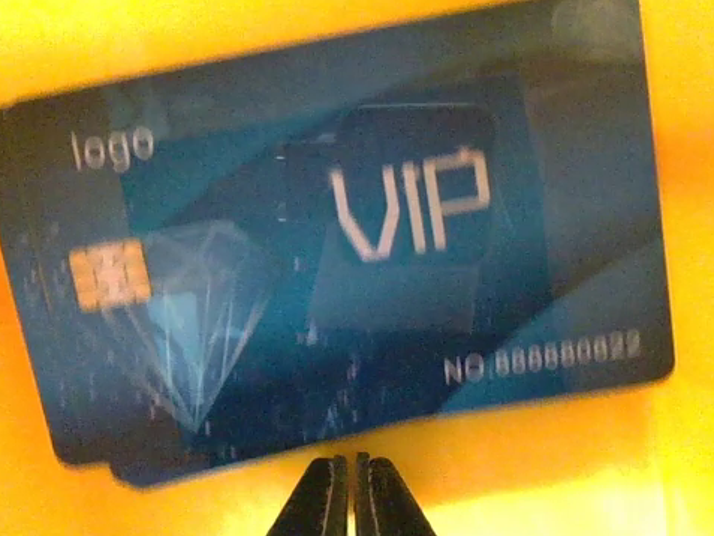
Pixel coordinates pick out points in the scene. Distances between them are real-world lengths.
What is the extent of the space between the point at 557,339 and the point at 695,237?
3.0cm

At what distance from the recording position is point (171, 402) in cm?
9.2

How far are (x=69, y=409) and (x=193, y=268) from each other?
0.030 metres

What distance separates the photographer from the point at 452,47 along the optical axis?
88 mm

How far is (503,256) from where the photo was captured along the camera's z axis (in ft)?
0.298

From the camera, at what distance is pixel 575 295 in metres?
0.092

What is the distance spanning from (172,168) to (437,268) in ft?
0.142

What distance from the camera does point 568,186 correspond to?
9.0cm

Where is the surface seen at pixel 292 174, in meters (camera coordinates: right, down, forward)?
(-0.010, -0.014, 0.089)

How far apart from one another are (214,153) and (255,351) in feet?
0.101

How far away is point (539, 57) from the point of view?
89mm

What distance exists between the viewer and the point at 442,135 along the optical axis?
89 mm

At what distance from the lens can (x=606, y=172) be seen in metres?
0.090

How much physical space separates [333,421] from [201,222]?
0.037 m

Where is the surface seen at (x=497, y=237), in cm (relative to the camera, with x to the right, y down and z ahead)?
(2.2, -0.5, 9.1)

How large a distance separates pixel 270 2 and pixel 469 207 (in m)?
0.042

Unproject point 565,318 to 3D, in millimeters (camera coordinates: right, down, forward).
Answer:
(32, 8, 92)

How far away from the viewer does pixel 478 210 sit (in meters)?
0.090
